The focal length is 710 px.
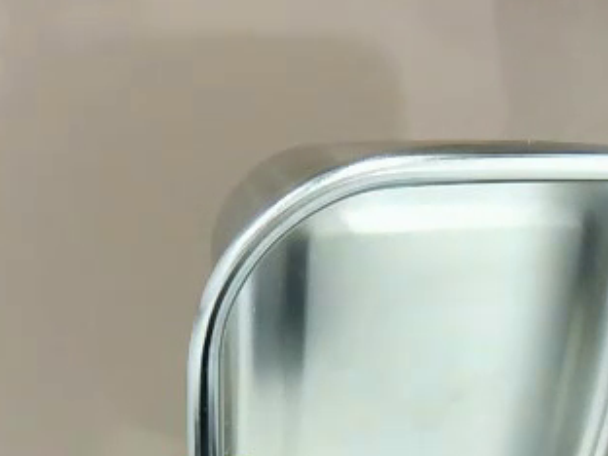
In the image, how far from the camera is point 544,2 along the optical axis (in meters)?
0.313

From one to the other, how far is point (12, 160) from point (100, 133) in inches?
1.73

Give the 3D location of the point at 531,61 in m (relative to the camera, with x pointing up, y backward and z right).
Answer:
(0.080, -0.320, 0.108)

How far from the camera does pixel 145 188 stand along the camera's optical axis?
0.319 meters

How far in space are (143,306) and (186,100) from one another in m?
0.102

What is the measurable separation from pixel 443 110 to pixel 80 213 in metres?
0.175

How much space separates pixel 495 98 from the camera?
1.059ft

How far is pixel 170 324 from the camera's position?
33.8cm

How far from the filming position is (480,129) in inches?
12.86

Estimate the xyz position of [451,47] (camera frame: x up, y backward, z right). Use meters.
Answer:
(0.083, -0.315, 0.068)

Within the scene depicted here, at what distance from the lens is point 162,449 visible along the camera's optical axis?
1.169 ft

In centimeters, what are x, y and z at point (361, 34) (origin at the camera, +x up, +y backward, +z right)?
(8.7, -31.0, 2.6)

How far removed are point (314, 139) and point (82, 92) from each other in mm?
107

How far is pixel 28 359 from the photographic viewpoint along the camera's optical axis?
33.6 centimetres

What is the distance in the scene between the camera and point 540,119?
0.327 m

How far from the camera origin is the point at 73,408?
345 millimetres

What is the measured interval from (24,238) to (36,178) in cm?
3.0

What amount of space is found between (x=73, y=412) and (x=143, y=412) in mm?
38
